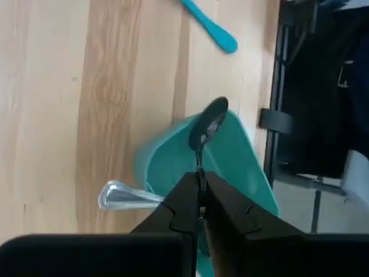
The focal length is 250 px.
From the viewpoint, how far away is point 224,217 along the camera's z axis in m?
0.071

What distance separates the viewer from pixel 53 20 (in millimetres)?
202

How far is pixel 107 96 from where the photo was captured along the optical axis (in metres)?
0.228

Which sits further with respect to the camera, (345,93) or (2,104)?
(345,93)

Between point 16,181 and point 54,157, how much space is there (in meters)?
0.033

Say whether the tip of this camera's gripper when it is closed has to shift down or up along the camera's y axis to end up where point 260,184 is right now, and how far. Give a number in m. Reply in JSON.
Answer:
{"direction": "down", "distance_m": 0.027}

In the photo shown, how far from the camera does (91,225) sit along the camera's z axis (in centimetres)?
22.7

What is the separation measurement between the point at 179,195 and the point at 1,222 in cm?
18.9

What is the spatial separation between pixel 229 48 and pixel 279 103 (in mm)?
108

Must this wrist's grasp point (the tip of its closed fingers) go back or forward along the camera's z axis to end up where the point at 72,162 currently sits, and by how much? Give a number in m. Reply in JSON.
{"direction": "forward", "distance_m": 0.106}

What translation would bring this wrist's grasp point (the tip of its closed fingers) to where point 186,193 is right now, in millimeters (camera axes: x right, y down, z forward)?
(-7, -2, -28)

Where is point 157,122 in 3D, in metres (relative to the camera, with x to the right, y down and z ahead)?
(-0.028, -0.017, 0.254)

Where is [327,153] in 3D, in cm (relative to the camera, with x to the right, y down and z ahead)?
(43.0, 4.5, 75.6)

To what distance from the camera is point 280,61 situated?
33.8 cm

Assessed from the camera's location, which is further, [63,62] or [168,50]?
[168,50]

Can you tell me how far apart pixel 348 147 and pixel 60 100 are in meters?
0.743

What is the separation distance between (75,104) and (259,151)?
0.229 m

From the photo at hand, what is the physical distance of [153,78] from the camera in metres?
0.249

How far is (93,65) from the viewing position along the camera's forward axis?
0.220 metres

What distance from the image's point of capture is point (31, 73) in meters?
0.196

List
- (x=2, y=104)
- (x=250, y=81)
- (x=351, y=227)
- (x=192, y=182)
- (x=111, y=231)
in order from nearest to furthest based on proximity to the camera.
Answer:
(x=192, y=182), (x=2, y=104), (x=111, y=231), (x=250, y=81), (x=351, y=227)

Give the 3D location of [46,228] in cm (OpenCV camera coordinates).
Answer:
(-11.9, 7.7, 20.9)

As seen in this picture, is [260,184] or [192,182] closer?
[192,182]

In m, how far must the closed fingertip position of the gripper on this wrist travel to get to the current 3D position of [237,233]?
0.049

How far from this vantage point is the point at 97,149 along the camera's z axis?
0.743 ft

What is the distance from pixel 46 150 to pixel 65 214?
0.193 feet

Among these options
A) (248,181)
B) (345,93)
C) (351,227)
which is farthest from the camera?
(351,227)
